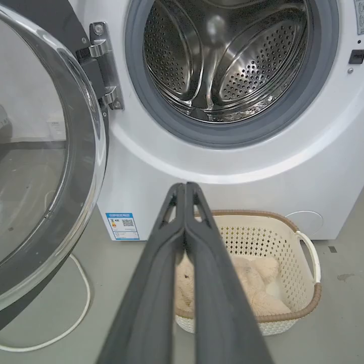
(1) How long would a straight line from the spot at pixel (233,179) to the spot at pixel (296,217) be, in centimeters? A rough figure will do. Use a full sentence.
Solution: The direct distance between the spot at pixel (233,179) and the spot at pixel (296,217) works out to 20cm.
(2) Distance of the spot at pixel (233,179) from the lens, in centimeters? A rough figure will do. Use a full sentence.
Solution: The range from the camera to the spot at pixel (233,179) is 54cm.
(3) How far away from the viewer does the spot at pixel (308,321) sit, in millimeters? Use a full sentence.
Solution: Seen from the camera, the spot at pixel (308,321) lies at a depth of 527mm.
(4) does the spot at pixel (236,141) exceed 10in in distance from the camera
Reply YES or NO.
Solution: YES.
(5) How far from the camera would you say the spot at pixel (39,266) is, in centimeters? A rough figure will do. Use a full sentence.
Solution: From where the picture was taken, the spot at pixel (39,266) is about 28cm away.
